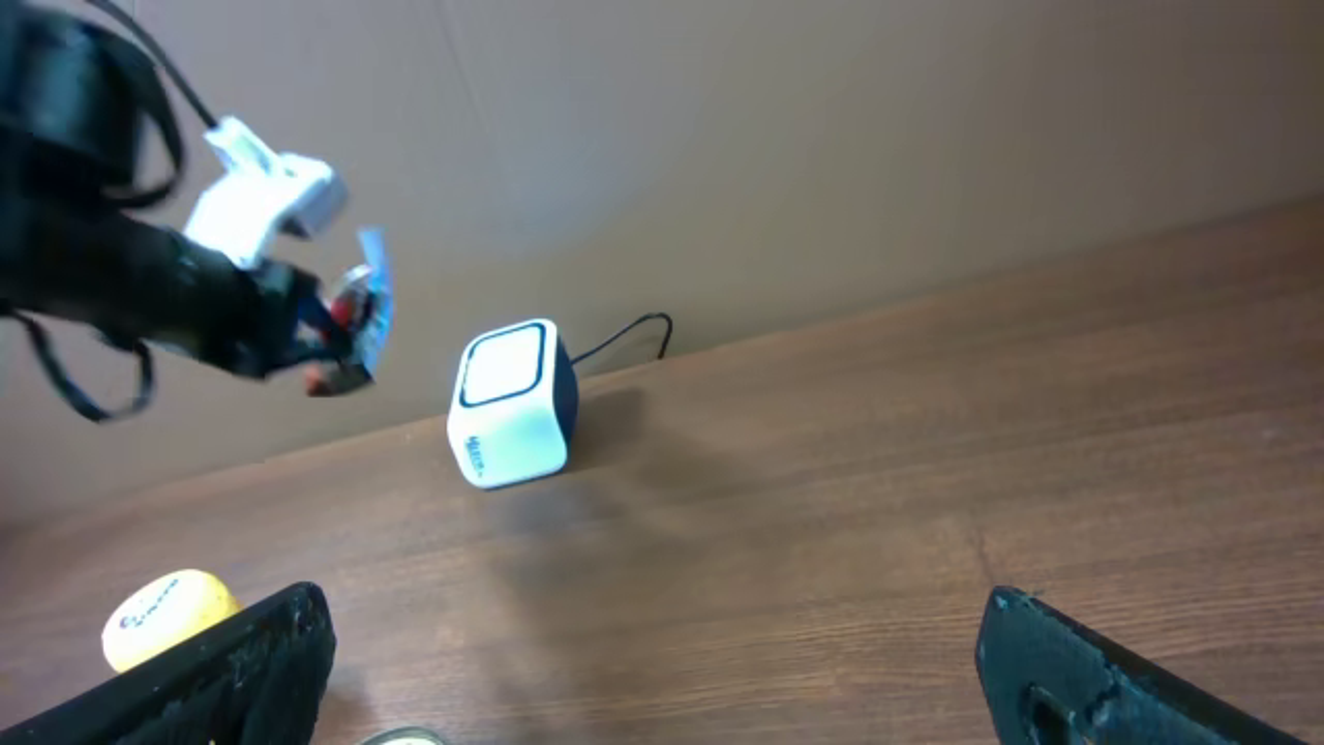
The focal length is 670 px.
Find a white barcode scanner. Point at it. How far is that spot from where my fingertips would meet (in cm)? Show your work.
Where the fingertips would meet: at (654, 616), depth ≈ 9.5 cm
White barcode scanner: at (518, 385), depth ≈ 51.8 cm
Ahead = object depth - fingertip depth = 51.8 - 9.5 = 42.3 cm
Right of the fingertips ≈ -10.6 cm
Down from the fingertips ≈ -2.3 cm
Total distance = sqrt(ahead^2 + right^2 + down^2) = sqrt(42.3^2 + (-10.6)^2 + (-2.3)^2) = 43.7 cm
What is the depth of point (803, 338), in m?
0.593
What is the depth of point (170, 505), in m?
0.721
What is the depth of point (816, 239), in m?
0.598
